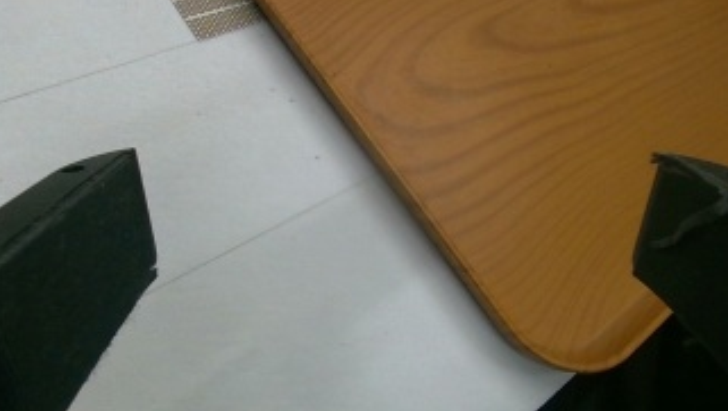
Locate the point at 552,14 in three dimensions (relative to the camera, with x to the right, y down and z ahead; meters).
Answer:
(0.102, -0.103, 0.267)

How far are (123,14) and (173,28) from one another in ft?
0.068

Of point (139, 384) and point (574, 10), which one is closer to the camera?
point (139, 384)

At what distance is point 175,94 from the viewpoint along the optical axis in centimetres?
19.6

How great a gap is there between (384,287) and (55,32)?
6.47 inches

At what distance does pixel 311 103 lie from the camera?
211mm

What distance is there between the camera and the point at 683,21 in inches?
11.55

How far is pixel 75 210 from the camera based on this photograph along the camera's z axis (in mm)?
68

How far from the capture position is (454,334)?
0.587 feet

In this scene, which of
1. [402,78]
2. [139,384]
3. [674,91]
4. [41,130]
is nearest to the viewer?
[139,384]

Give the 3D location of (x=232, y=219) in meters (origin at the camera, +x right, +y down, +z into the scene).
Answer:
(-0.048, 0.005, 0.178)

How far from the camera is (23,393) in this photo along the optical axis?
0.192 ft

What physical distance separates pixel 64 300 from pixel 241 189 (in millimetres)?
120

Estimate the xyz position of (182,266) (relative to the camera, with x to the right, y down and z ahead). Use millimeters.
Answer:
(-61, 21, 165)

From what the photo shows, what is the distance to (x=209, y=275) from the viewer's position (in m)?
0.166

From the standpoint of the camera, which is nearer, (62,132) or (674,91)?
(62,132)

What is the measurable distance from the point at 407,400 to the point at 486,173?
9.9cm

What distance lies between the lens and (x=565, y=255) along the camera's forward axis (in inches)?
7.97

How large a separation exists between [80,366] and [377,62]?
7.24 inches

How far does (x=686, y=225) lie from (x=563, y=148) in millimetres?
158

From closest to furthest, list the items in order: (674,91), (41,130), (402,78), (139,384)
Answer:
(139,384)
(41,130)
(402,78)
(674,91)

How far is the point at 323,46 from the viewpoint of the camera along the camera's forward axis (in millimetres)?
221

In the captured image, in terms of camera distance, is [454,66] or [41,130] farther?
[454,66]
